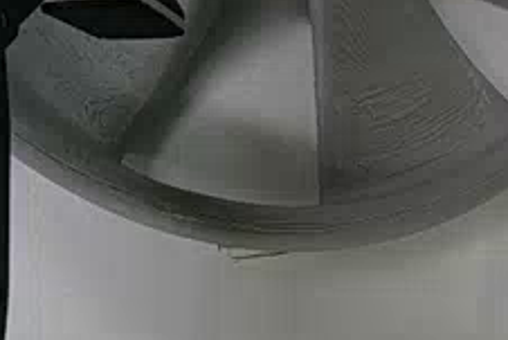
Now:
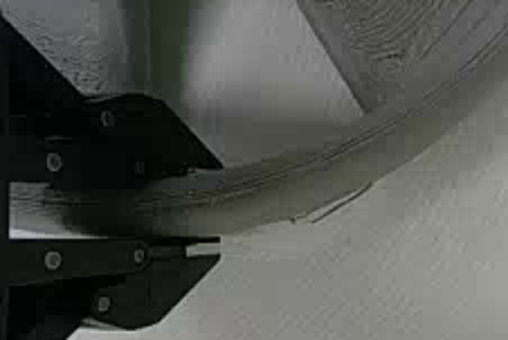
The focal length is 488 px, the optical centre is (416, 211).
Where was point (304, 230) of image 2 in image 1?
[239, 249]
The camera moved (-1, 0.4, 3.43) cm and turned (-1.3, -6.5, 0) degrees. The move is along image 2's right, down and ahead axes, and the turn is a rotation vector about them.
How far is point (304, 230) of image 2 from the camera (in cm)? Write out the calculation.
In image 1: (239, 249)
Lens distortion: small
Corrected for the turn = (239, 249) rotated by (1.3, 6.5, 0) degrees = (300, 237)
Disparity in y = 237 - 230 = 7 px, too small to triangulate
Depth ~ 18.9 cm
